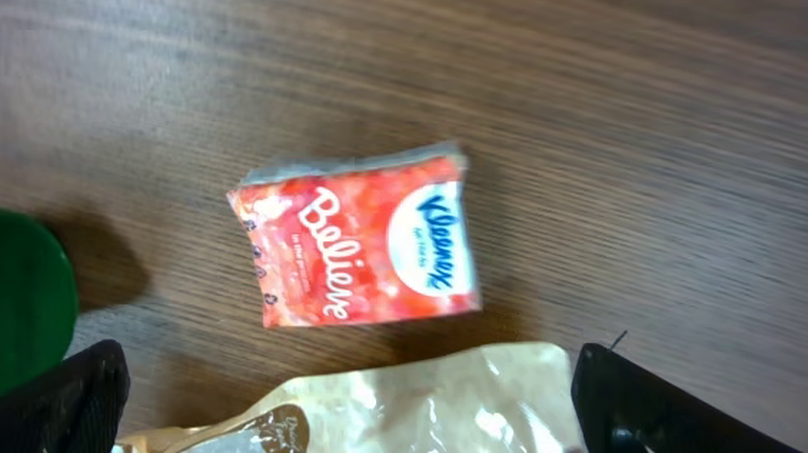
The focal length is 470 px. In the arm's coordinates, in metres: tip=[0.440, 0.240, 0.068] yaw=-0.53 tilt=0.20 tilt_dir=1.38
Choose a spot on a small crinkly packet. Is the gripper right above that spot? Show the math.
Small crinkly packet: at (352, 222)
Where the gripper would land: (360, 276)
Gap right in the image ≈ -0.002 m
Gap up in the image ≈ 0.017 m
Image right, in the arm's axes = (cos(yaw), sin(yaw)) = (cos(-0.53), sin(-0.53)) = (0.863, -0.506)
Image up, in the arm's axes = (-sin(yaw), cos(yaw)) = (0.506, 0.863)
Move = gap right × image right + gap up × image up = -0.002 × (0.863, -0.506) + 0.017 × (0.506, 0.863) = (0.007, 0.016) m
Target = tip + move = (0.440, 0.240) + (0.007, 0.016) = (0.447, 0.256) m
Distance to move = √(0.007² + 0.016²) = 0.017 m
Lined up (within 0.02 m)? 0.017 < 0.02, so yes
